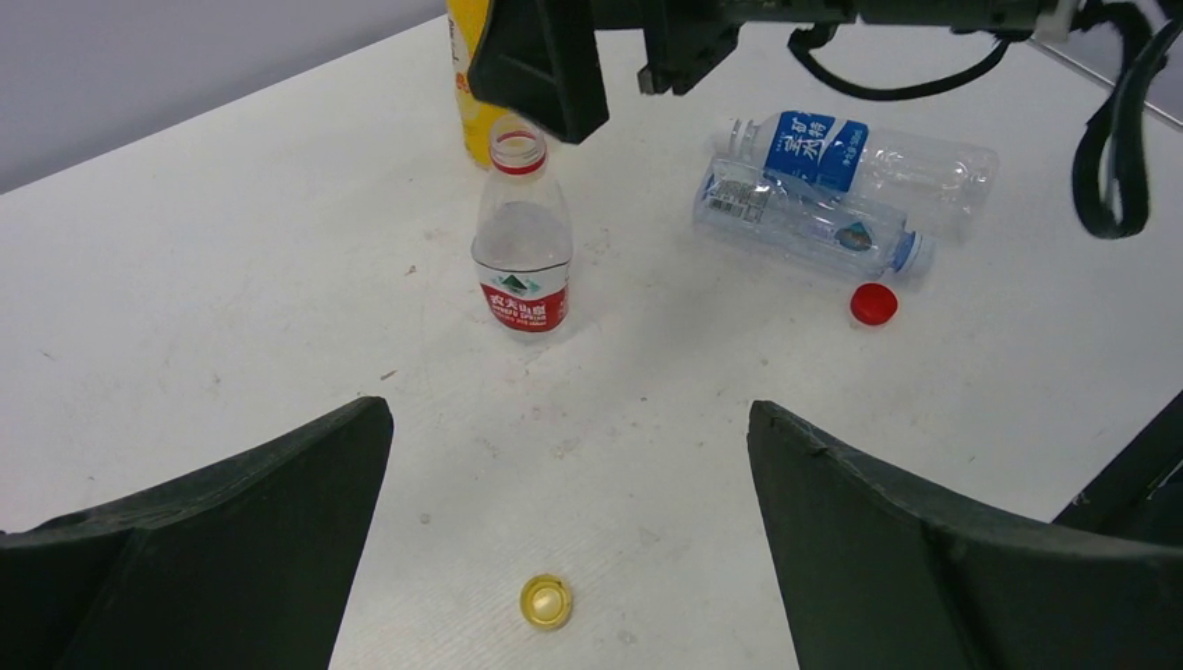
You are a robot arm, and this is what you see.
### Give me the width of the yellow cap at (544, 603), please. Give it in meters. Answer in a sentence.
For the yellow cap at (544, 603), the width is 0.032 m.

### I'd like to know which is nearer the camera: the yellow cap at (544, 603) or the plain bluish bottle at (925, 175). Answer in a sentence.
Of the two, the yellow cap at (544, 603) and the plain bluish bottle at (925, 175), the one nearest the camera is the yellow cap.

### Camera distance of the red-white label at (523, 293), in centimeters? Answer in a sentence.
Relative to the camera, the red-white label at (523, 293) sits at a depth of 39.4 cm.

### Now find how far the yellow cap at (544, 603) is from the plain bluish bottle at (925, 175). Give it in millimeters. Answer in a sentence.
distance from the plain bluish bottle at (925, 175) to the yellow cap at (544, 603) is roughly 477 mm

